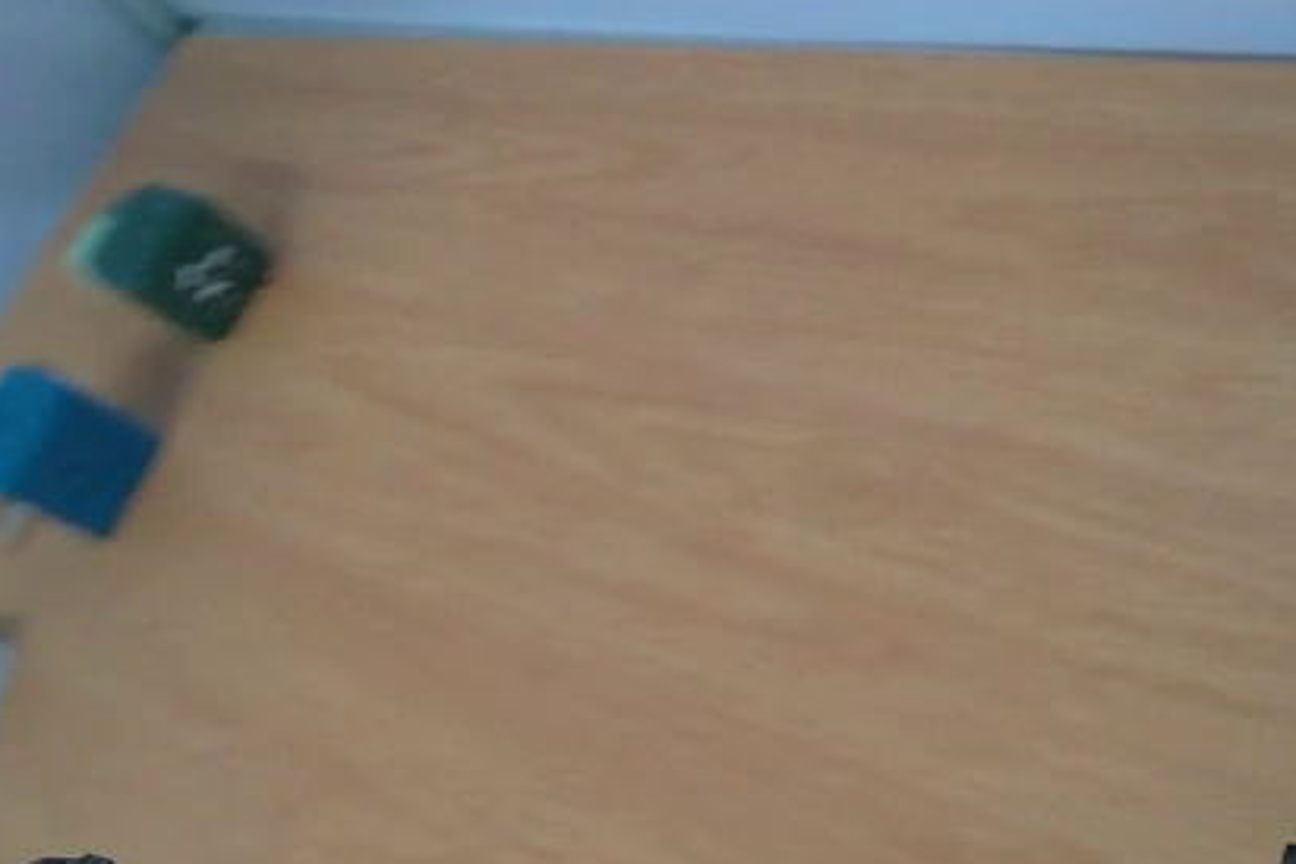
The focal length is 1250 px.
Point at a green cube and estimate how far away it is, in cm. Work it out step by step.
Position in the image: (162, 247)
Edge pixels: (101, 213), (251, 295)
Span in pixels = sqrt((251 - 101)**2 + (295 - 213)**2) = 171 px
Actual span ~ 8.2 cm
Depth = focal length * actual span / span in pixels = 1250 * 8.2 / 171 = 59.9 cm
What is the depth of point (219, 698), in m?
0.50
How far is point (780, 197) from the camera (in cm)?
47.5
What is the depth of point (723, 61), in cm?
52.7
